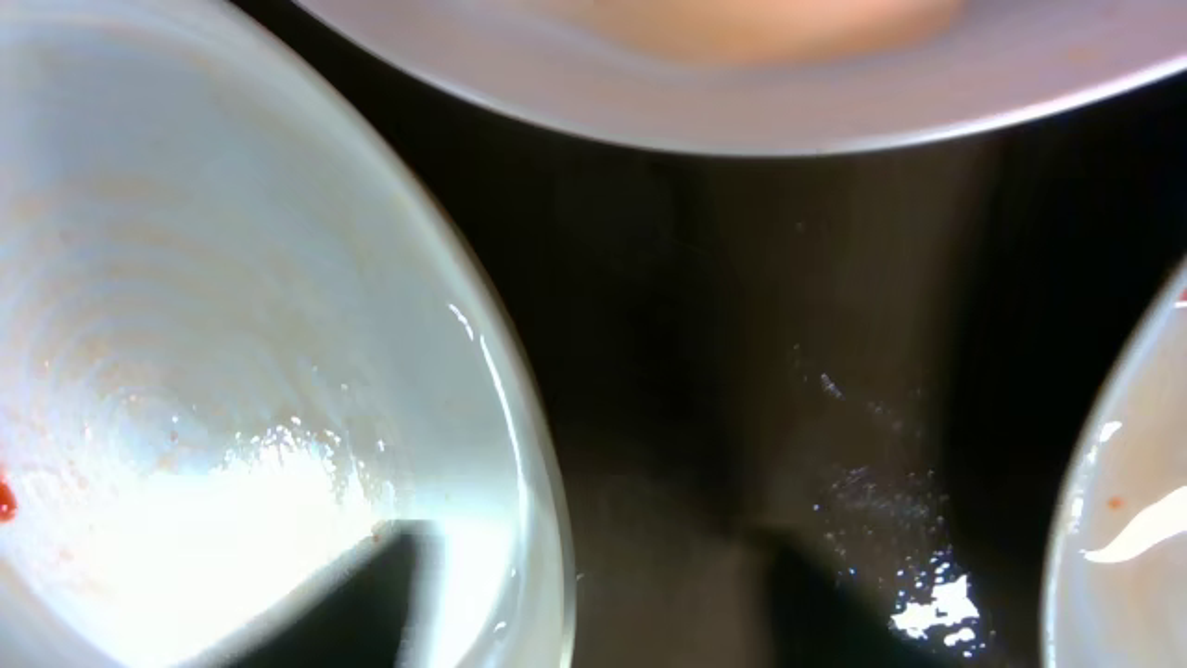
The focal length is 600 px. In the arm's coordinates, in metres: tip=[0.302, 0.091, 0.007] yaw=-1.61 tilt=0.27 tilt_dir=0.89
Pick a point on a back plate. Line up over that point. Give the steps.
Back plate: at (744, 75)
Going straight down, the gripper lands at: (606, 499)
Error right in the image ≈ 0.019 m
Error up in the image ≈ 0.072 m
Image right, in the arm's axes = (cos(yaw), sin(yaw)) = (cos(-1.61), sin(-1.61)) = (-0.039, -0.999)
Image up, in the arm's axes = (-sin(yaw), cos(yaw)) = (0.999, -0.039)
Move = error right × image right + error up × image up = 0.019 × (-0.039, -0.999) + 0.072 × (0.999, -0.039) = (0.071, -0.022) m
Target = tip + move = (0.302, 0.091) + (0.071, -0.022) = (0.373, 0.069) m
Length of the move = √(0.071² + (-0.022)²) = 0.074 m
Lined up already (within 0.02 m)? 0.074 ≥ 0.02, so no
